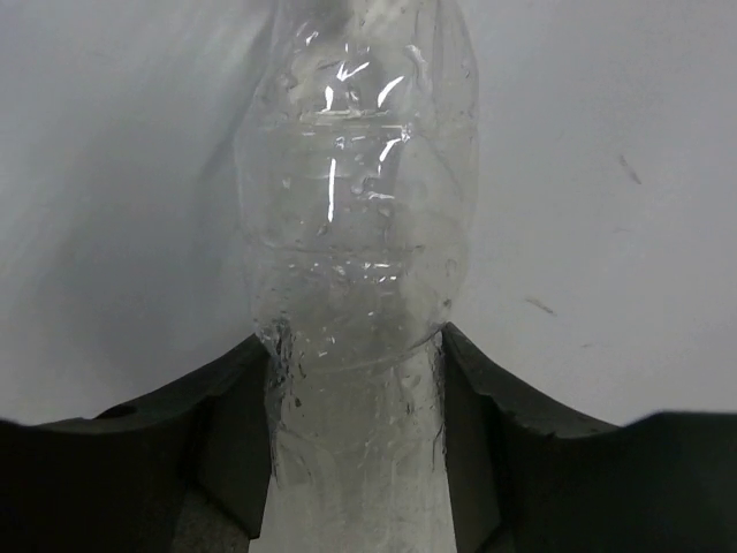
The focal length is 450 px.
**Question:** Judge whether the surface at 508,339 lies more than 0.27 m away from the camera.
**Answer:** No.

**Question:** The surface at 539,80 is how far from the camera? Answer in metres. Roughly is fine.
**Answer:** ~0.15 m.

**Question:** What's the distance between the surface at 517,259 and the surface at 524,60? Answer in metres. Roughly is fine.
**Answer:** ~0.07 m.

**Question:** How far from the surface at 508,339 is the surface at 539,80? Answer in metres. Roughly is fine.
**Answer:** ~0.10 m.

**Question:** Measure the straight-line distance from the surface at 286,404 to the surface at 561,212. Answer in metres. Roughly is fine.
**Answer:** ~0.12 m.

